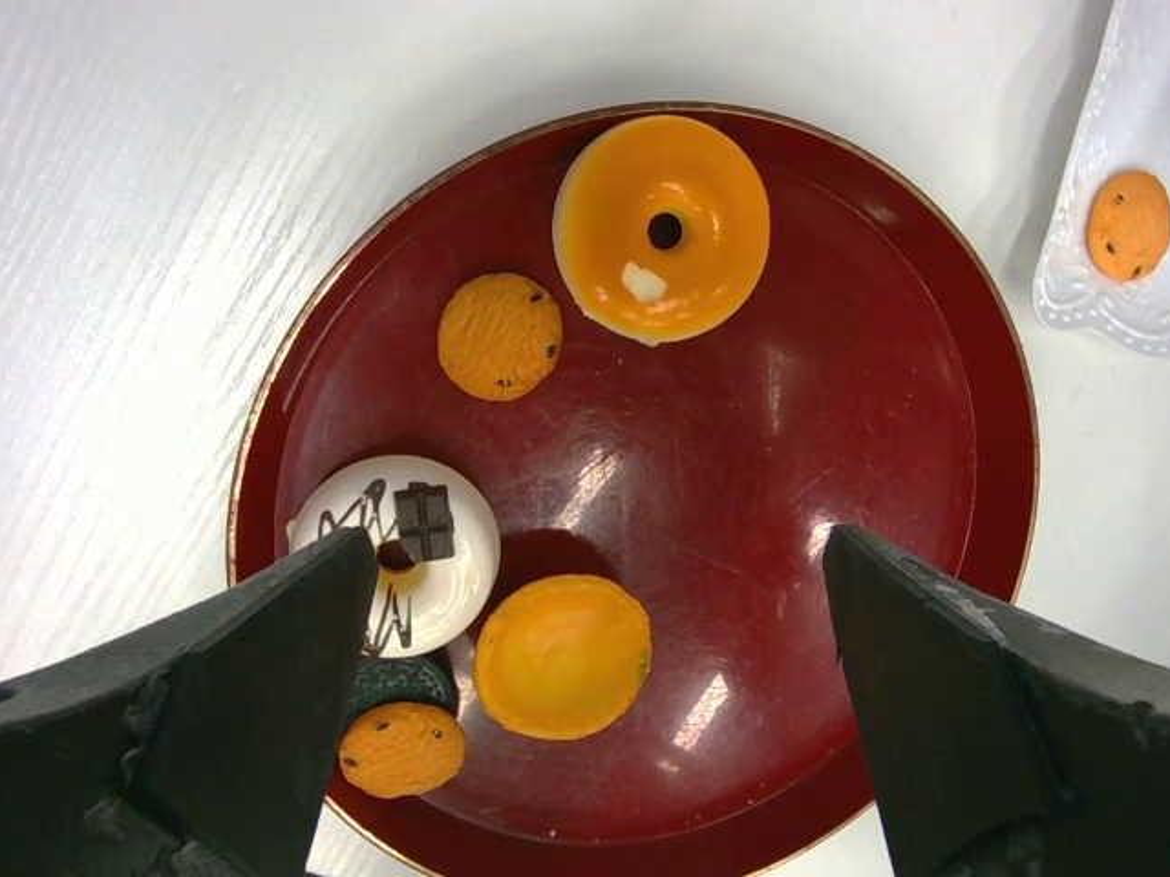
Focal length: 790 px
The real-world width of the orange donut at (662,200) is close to 68 mm.
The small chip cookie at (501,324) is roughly 41 mm across.
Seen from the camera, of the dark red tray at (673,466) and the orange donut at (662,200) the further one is the dark red tray.
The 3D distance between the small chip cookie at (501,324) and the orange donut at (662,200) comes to 66 mm.
